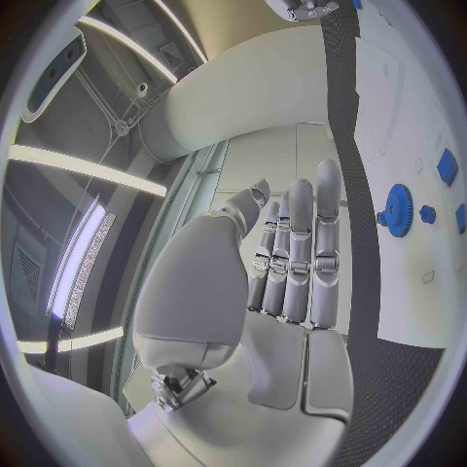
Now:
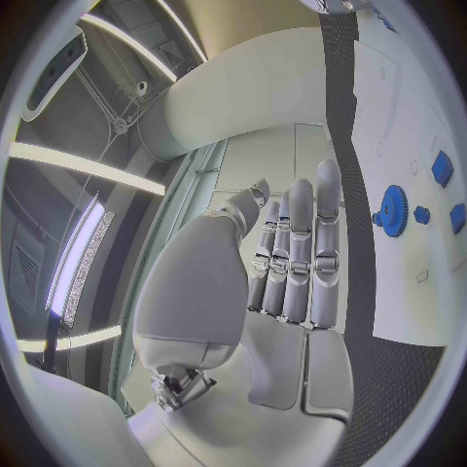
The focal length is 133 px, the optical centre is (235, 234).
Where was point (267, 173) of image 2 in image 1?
[268, 173]
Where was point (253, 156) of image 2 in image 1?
[254, 156]
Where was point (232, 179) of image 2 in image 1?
[233, 180]
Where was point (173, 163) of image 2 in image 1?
[174, 165]
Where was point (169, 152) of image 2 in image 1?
[170, 153]
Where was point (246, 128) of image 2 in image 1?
[247, 129]
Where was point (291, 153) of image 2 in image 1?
[292, 152]
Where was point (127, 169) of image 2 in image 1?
[129, 171]
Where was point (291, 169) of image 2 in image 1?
[292, 169]
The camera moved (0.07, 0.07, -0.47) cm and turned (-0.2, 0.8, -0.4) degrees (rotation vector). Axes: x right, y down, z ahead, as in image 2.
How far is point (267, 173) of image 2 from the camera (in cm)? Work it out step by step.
Match in image 1: (268, 173)
Lens distortion: too large to triangulate
Depth: about 145.0 cm
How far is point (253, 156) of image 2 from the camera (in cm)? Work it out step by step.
Match in image 1: (254, 156)
Lens distortion: too large to triangulate
Depth: about 163.5 cm
